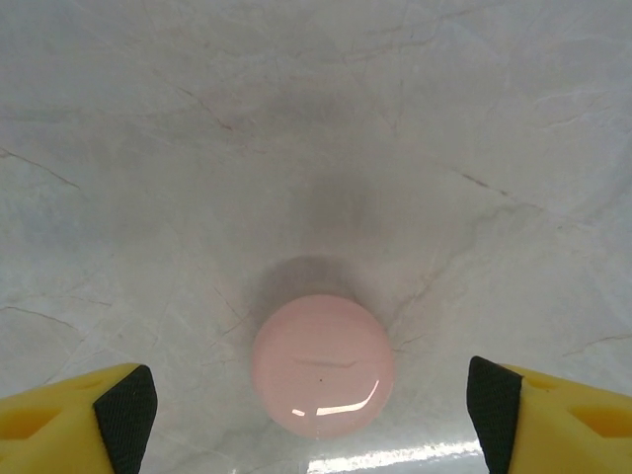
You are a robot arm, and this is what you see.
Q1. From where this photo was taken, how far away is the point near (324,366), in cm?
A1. Roughly 12.7 cm.

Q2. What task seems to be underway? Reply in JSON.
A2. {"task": "positioning the gripper to pick up the pink round object"}

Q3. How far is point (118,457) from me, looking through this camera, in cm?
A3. Roughly 7.8 cm.

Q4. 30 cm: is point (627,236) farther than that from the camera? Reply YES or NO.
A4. NO.

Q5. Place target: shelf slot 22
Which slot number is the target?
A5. Slot 22

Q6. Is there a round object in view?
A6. Yes, there is a round object on the surface.

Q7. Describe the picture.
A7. A glossy pink round object sits on a grey marble-patterned surface, with yellow and black gripper fingers at the lower left and right edges.

